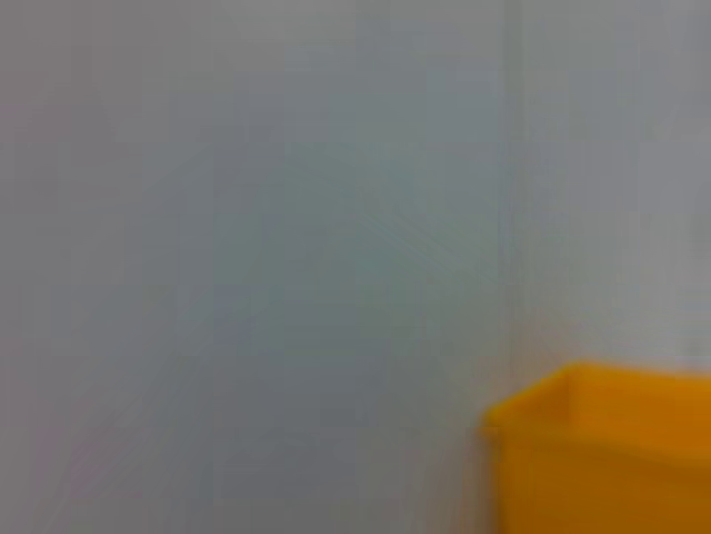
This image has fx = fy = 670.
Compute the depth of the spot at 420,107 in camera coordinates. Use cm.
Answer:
~42.0 centimeters
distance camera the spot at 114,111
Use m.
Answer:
~0.294 meters
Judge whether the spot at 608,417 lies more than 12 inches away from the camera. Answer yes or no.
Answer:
yes
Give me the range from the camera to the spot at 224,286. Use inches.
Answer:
~13.3 inches
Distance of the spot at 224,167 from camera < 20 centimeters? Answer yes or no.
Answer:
no
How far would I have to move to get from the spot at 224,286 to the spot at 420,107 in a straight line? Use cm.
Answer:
~17.3 centimeters
